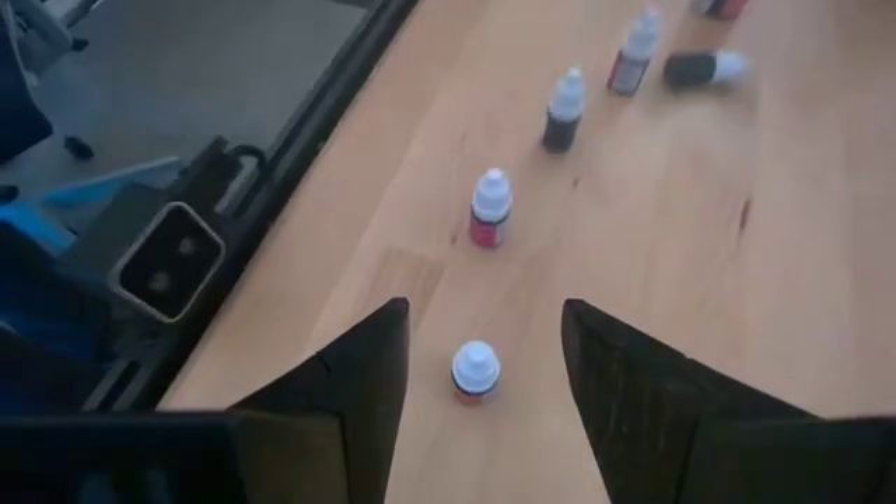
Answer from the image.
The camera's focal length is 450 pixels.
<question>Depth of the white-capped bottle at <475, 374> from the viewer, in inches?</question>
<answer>Estimated at 6.5 inches.</answer>
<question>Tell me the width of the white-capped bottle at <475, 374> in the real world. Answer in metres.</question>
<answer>About 0.021 metres, judging by the image.</answer>
